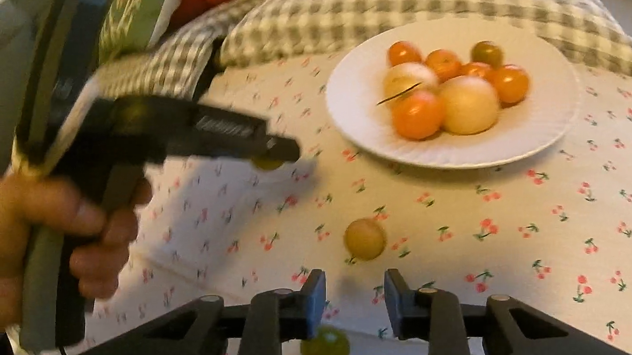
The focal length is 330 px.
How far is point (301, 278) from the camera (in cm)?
21.8
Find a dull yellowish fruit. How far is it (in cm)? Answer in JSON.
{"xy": [364, 238], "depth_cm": 20.4}
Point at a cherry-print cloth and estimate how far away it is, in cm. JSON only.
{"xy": [594, 230], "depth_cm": 18.3}
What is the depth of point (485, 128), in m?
0.23
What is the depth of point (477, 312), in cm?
9.1
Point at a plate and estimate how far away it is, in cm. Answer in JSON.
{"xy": [534, 124], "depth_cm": 20.9}
